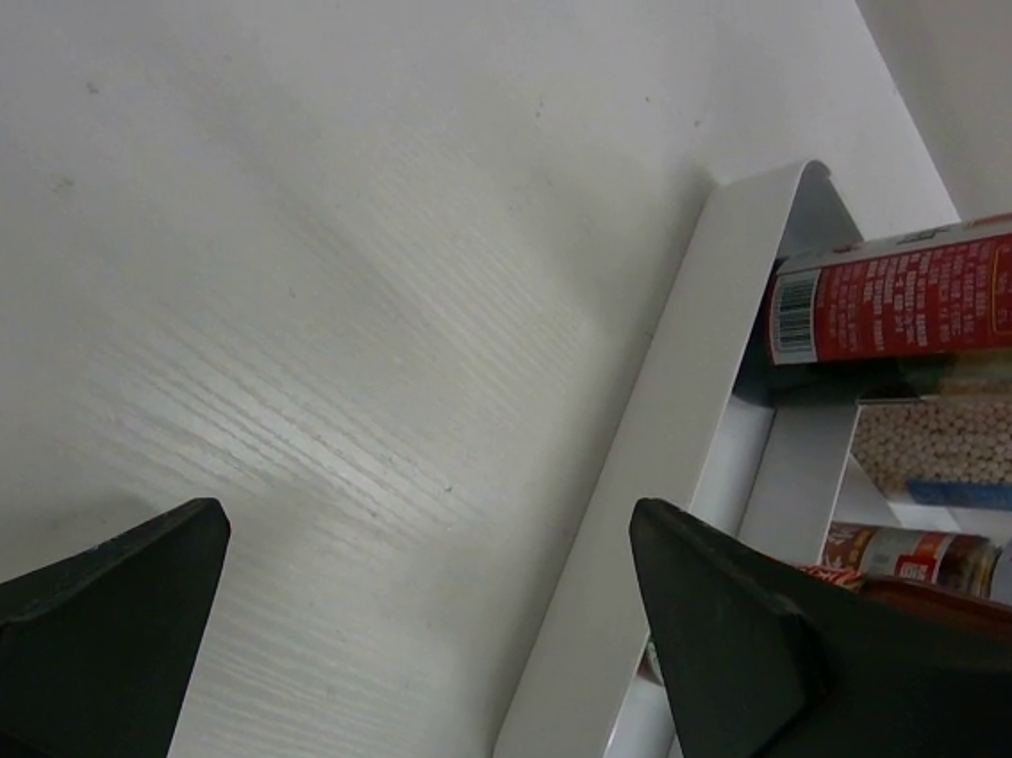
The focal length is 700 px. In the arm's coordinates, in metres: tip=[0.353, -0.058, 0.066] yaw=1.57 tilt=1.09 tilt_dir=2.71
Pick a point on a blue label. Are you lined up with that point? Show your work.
Blue label: pixel (998, 498)
Spot straight below the gripper: (312, 507)
Offset right in the image ≈ 0.272 m
Offset up in the image ≈ -0.004 m
Image right, in the arm's axes = (cos(yaw), sin(yaw)) = (cos(1.57), sin(1.57)) = (0.001, 1.000)
Image up, in the arm's axes = (-sin(yaw), cos(yaw)) = (-1.000, 0.001)
Move = offset right × image right + offset up × image up = 0.272 × (0.001, 1.000) + (-0.004) × (-1.000, 0.001) = (0.004, 0.272) m
Goal = tip + move = (0.353, -0.058) + (0.004, 0.272) = (0.357, 0.214) m
Length of the move = √(0.004² + 0.272²) = 0.272 m
Lined up (within 0.02 m)? 0.272 ≥ 0.02, so no
